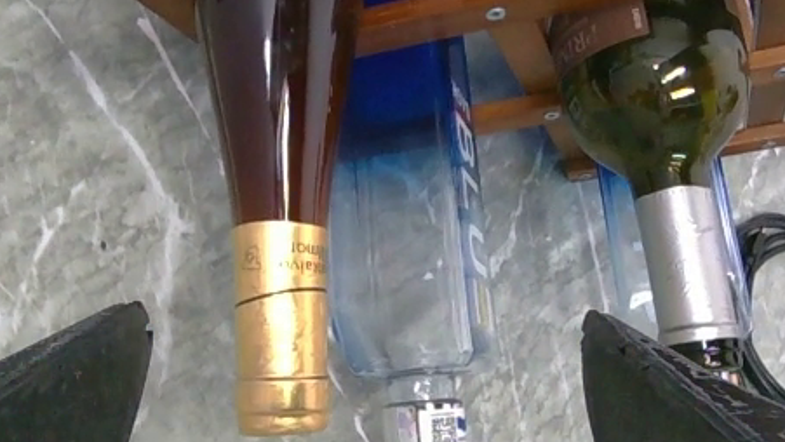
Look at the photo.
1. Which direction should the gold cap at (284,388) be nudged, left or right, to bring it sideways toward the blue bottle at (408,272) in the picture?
right
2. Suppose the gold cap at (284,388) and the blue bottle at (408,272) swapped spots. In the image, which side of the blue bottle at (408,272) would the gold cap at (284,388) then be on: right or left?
right
